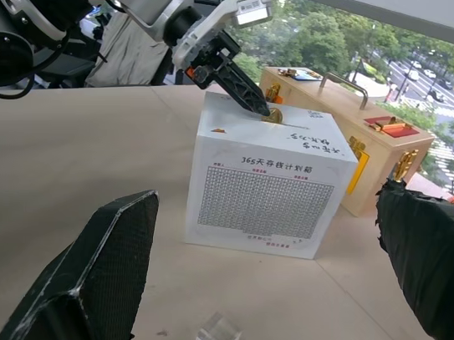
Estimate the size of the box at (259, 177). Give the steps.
Physical span ≈ 16.3 cm
Edge pixels: (192, 166), (343, 191)
Span in the image = √((343 - 192)² + (191 - 166)²) = 153 px
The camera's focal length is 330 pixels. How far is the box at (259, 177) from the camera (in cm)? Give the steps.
Distance = focal length · physical span / span in the image = 330 · 16.3 / 153 = 35.2 cm
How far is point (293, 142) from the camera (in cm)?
34.5
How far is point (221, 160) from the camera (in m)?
0.336
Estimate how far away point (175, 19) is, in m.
0.360
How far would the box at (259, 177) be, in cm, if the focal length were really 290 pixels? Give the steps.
Distance = focal length · physical span / span in the image = 290 · 16.3 / 153 = 30.9 cm
